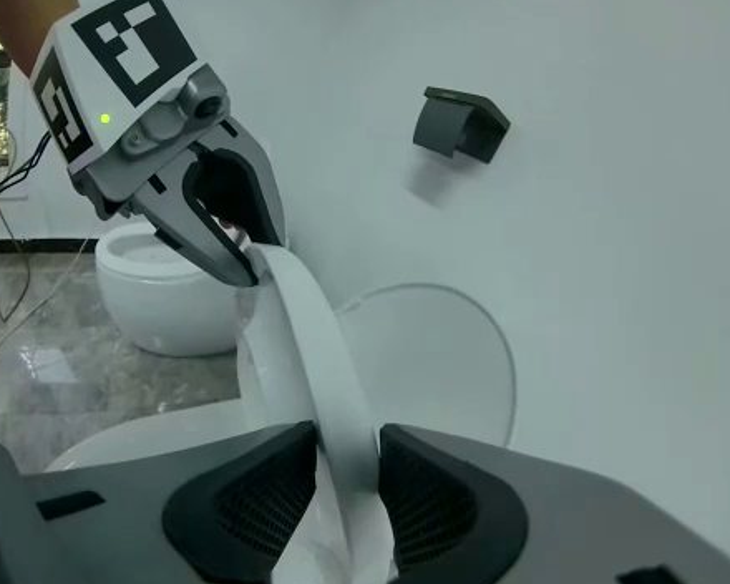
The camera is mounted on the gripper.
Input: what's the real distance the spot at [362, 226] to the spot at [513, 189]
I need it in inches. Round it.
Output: About 19 inches.
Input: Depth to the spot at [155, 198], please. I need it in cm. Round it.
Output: About 11 centimetres.
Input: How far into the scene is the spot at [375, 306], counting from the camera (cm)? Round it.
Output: About 34 centimetres.
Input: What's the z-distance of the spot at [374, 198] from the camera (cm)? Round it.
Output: About 76 centimetres.
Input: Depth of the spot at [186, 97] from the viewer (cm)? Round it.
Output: About 9 centimetres.
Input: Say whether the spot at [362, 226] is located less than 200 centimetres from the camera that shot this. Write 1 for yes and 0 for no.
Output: 1
